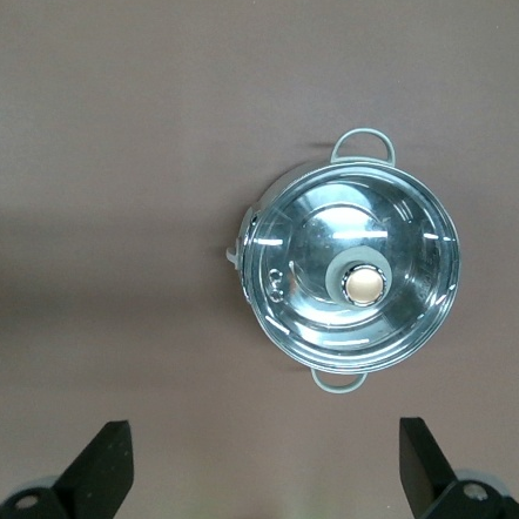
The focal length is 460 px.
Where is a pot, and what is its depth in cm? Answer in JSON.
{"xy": [344, 256], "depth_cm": 46.9}
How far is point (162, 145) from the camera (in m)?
0.587
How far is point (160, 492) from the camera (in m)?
0.697
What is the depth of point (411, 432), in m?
0.136
